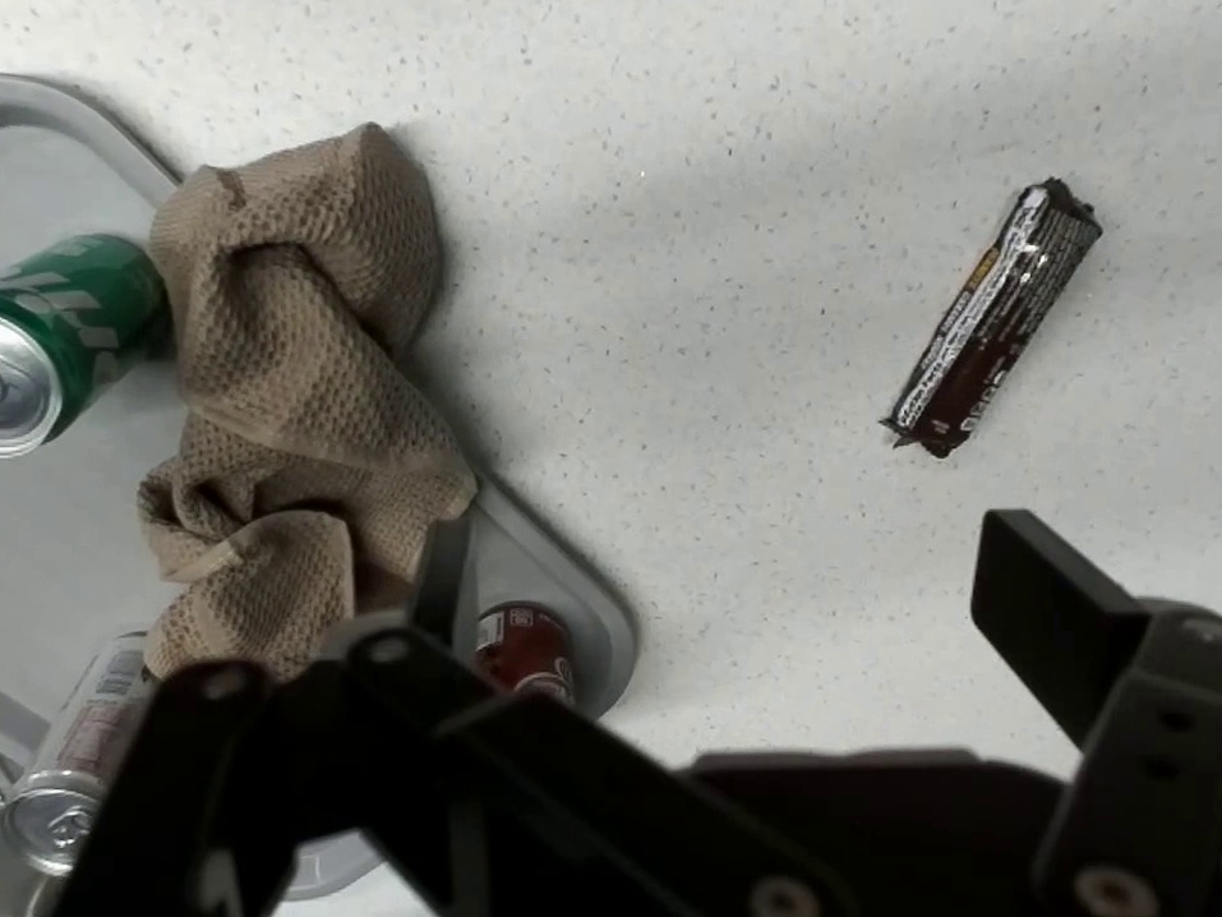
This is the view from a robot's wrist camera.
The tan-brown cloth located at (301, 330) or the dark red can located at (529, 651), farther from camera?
dark red can
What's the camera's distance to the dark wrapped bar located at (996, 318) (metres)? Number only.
0.395
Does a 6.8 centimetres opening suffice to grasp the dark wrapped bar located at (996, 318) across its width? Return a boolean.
True
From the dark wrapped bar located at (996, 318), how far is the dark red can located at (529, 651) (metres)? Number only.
0.257
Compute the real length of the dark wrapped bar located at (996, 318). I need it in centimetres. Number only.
12.1
